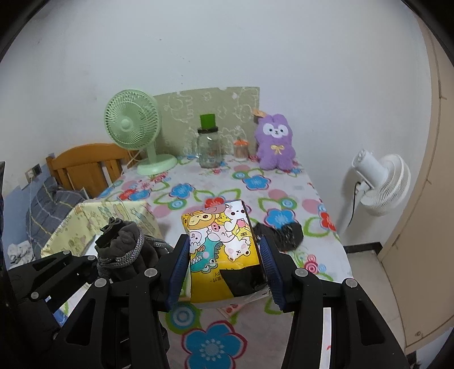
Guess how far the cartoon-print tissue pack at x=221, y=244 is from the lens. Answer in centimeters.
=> approximately 10.8 cm
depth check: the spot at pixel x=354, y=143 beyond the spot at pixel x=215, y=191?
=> yes
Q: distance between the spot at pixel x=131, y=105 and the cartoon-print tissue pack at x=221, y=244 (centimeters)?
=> approximately 52.7 cm
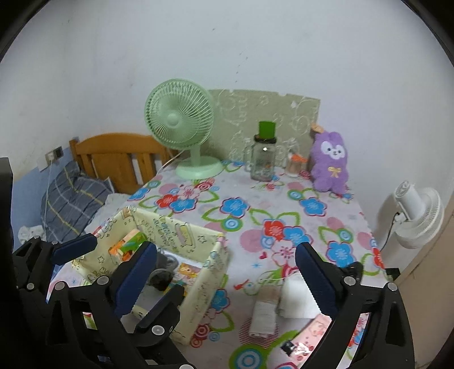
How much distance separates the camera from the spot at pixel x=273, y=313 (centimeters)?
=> approximately 20.7 cm
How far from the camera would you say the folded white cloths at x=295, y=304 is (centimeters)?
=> approximately 21.4 cm
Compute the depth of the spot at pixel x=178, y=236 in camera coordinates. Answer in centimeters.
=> approximately 27.0 cm
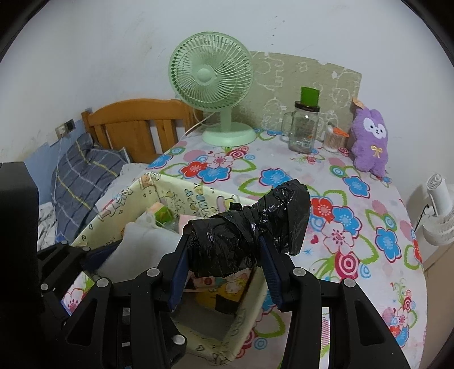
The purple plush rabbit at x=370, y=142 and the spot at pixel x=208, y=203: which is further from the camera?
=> the purple plush rabbit at x=370, y=142
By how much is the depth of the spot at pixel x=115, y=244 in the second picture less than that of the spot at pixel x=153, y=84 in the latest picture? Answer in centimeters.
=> 34.2 cm
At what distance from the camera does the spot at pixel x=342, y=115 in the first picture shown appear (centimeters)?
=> approximately 56.1 cm
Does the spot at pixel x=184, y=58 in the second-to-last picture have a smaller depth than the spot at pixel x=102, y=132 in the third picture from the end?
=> yes
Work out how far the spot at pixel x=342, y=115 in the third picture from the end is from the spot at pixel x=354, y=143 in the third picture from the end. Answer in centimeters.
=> approximately 14.7 cm
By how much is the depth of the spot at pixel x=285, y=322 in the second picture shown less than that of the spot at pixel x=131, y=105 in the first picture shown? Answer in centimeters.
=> 22.9 cm
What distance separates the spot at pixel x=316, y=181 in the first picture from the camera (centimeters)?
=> approximately 74.5 cm
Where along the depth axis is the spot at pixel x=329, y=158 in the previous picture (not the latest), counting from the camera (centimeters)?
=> approximately 47.7 cm
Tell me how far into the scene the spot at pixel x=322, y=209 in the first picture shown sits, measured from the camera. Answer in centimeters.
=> approximately 39.1 cm
